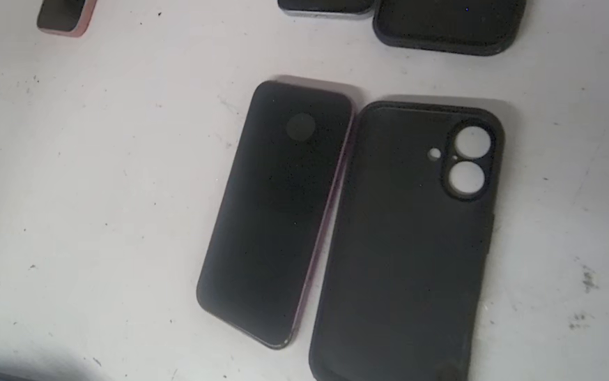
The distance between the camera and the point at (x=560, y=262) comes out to 9.9 in.
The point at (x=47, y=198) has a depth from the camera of 15.3 in.
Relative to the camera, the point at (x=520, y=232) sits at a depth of 10.1 in.
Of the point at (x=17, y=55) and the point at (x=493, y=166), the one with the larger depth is the point at (x=17, y=55).
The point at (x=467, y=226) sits 10.3 in from the camera.
